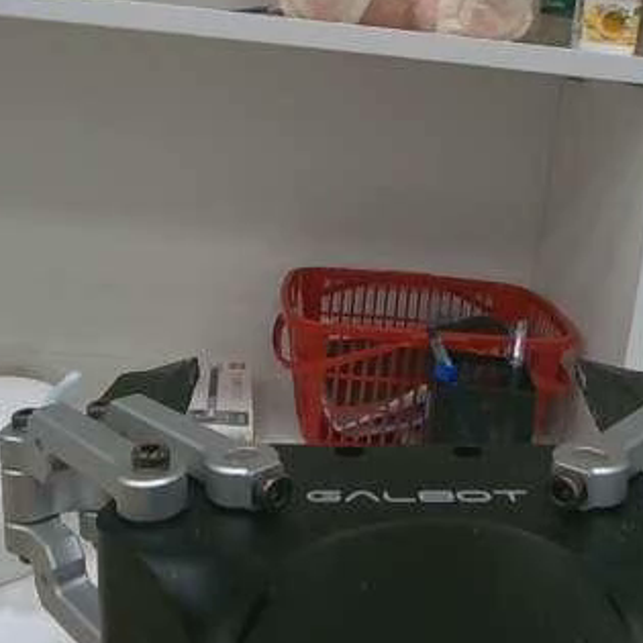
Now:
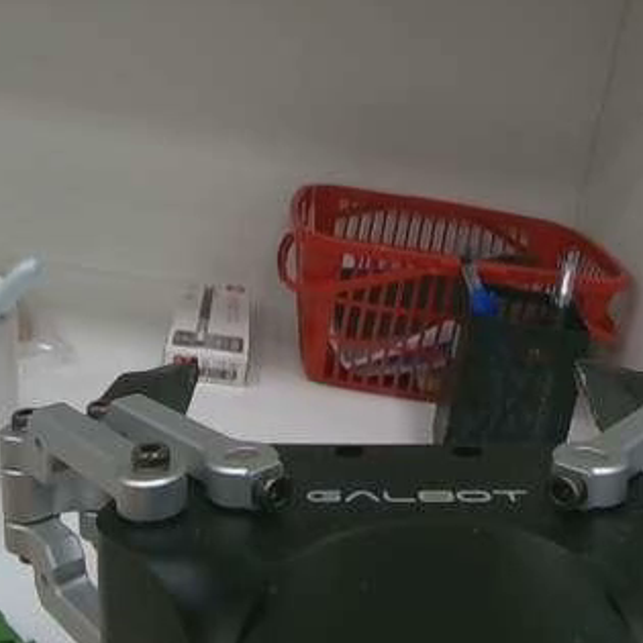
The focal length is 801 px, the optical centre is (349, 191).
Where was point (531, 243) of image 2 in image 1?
[496, 306]
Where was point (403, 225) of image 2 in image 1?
[381, 298]
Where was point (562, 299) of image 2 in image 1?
[515, 361]
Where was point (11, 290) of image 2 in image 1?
[60, 398]
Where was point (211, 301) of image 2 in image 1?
[217, 379]
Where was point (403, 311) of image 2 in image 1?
[383, 379]
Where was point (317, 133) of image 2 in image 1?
[300, 222]
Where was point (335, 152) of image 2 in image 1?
[317, 237]
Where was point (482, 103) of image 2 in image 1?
[442, 185]
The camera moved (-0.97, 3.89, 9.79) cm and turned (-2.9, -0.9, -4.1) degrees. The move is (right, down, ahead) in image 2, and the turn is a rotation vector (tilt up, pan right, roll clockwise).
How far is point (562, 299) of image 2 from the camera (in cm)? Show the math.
Same point in image 1: (515, 361)
Lens distortion: small
With the camera's turn undone = (515, 361) rotated by (2.9, 0.9, 4.1) degrees = (515, 331)
Disparity in x = 515 - 562 = -47 px
Pixels from centre = 515 - 349 = 166 px
Depth = (focal length * move right - pixels from centre * move ahead) / disparity = (801 * (-0.97) - 166 * 9.79) / (-47) = (-776.97 - 1625.14) / (-47) = -2402.11 / (-47) = 51.1 cm
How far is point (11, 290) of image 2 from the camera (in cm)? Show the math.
Same point in image 1: (60, 398)
Lens distortion: small
With the camera's turn undone = (60, 398) rotated by (2.9, 0.9, 4.1) degrees = (65, 334)
Disparity in x = 65 - 11 = 54 px
Pixels from centre = 65 - 349 = -284 px
Depth = (focal length * move right - pixels from centre * move ahead) / disparity = (801 * (-0.97) - (-284) * 9.79) / 54 = (-776.97 - (-2780.36)) / 54 = 2003.39 / 54 = 37.1 cm
